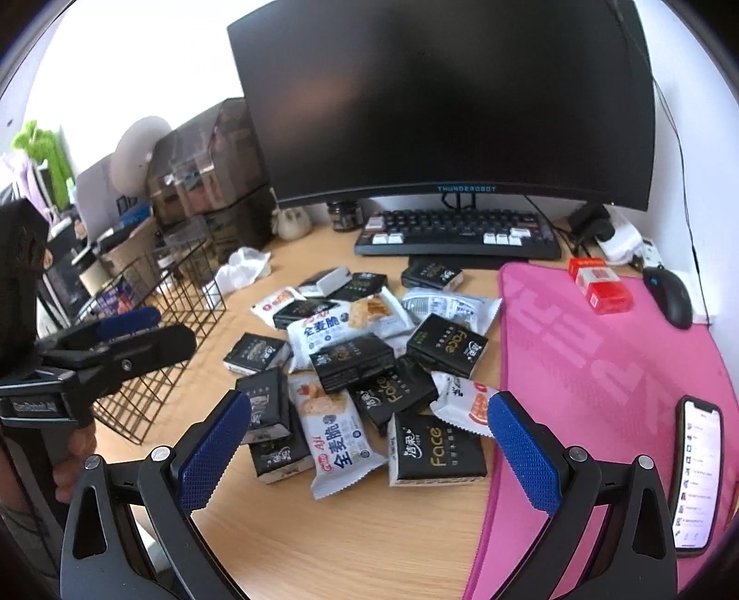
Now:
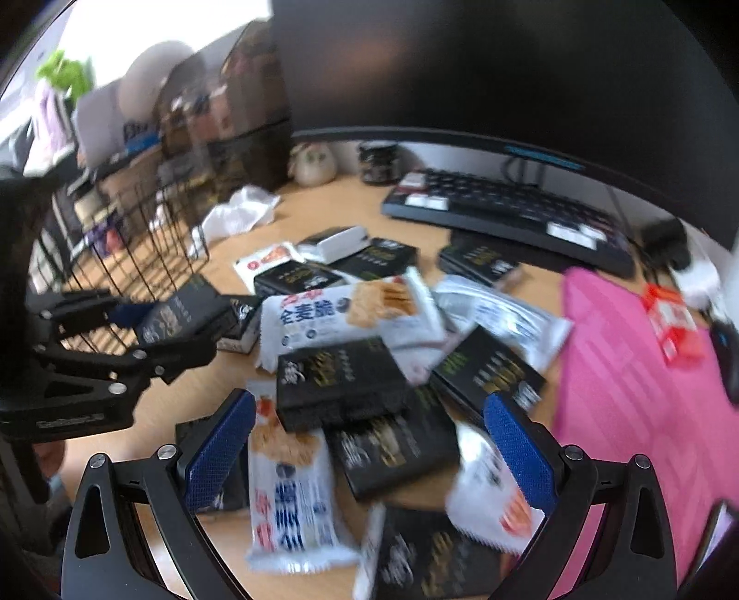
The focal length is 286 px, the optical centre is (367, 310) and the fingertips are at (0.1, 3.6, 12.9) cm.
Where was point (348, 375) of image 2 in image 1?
[357, 352]
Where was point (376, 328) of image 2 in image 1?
[368, 327]
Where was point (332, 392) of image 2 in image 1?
[350, 363]
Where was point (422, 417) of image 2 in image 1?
[407, 373]
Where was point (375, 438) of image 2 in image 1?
[381, 389]
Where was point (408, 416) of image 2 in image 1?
[398, 374]
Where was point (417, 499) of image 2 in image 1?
[415, 411]
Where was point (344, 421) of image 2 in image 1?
[361, 380]
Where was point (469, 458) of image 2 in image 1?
[441, 386]
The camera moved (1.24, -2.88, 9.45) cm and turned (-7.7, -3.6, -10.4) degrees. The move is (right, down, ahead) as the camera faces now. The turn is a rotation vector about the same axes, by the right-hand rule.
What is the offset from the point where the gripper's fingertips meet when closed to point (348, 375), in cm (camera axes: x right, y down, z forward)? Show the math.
Match in image 1: (357, 352)
Lens distortion: small
Without the rotation = (357, 352) rotated by (7.7, 3.6, 10.4) degrees = (371, 313)
Shift in y = 313 - 375 = -62 px
Pixels from centre = 313 - 310 = 3 px
Depth = (focal length × move down - pixels from centre × move ahead) / shift = (286 × (-2.88) - 3 × 9.45) / (-62) = (-823.68 - 28.35) / (-62) = -852.03 / (-62) = 13.7 cm
Right of the camera = (x - centre x) × depth / focal length = (348 - 367) × 13.7 / 286 = -0.9 cm
Down from the camera = (y - centre y) × depth / focal length = (375 - 310) × 13.7 / 286 = 3.1 cm
Offset = (right, down, depth) - fingertips = (-0.9, 3.1, 13.7) - (0.1, 3.6, 12.9) = (-1.0, -0.5, 0.8) cm
Between the fingers? maybe
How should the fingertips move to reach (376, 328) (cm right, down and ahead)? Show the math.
Match in image 1: (368, 327)
Lens distortion: small
Without the rotation = (368, 327) rotated by (7.7, 3.6, 10.4) degrees = (386, 290)
Shift in y = 290 - 328 = -38 px
Pixels from centre = 290 - 310 = -20 px
Depth = (focal length × move down - pixels from centre × move ahead) / shift = (286 × (-2.88) - (-20) × 9.45) / (-38) = (-823.68 - (-189)) / (-38) = -634.68 / (-38) = 16.7 cm
Right of the camera = (x - centre x) × depth / focal length = (376 - 367) × 16.7 / 286 = 0.5 cm
Down from the camera = (y - centre y) × depth / focal length = (328 - 310) × 16.7 / 286 = 1.1 cm
Offset = (right, down, depth) - fingertips = (0.5, 1.1, 16.7) - (0.1, 3.6, 12.9) = (0.4, -2.5, 3.8) cm
Between the fingers? no
